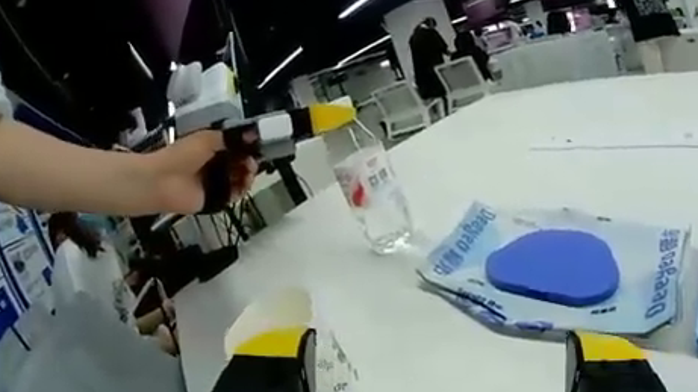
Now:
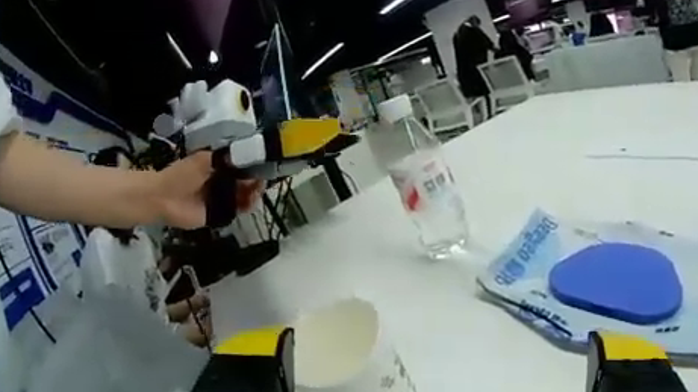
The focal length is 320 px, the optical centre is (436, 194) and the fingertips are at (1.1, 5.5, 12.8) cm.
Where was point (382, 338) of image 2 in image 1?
[318, 323]
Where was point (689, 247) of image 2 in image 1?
[627, 230]
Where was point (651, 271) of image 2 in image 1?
[587, 255]
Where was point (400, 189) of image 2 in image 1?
[345, 187]
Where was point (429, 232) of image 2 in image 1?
[373, 227]
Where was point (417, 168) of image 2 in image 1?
[361, 165]
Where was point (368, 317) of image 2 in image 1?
[303, 303]
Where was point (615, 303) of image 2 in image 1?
[550, 287]
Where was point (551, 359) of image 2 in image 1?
[488, 344]
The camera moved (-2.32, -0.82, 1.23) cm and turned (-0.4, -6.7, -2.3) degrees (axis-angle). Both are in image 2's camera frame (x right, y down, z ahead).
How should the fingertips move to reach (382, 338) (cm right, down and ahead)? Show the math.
In image 1: (318, 323)
Lens distortion: too large to triangulate
Depth by eye ≈ 15.0 cm
Right of the camera ≈ -2.8 cm
Down from the camera ≈ 7.3 cm
Offset = (right, down, depth) − fingertips = (-2.8, 7.3, 15.0) − (1.1, 5.5, 12.8) = (-3.9, 1.8, 2.2) cm
Would the fingertips close on that exact spot? no
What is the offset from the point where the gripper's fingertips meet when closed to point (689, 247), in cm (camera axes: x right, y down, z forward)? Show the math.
In image 1: (627, 230)
Lens distortion: too large to triangulate
Depth by eye ≈ 19.3 cm
Right of the camera ≈ 20.1 cm
Down from the camera ≈ 4.2 cm
Offset = (right, down, depth) − fingertips = (20.1, 4.2, 19.3) − (1.1, 5.5, 12.8) = (19.0, -1.3, 6.5) cm
Would the fingertips close on that exact spot? no
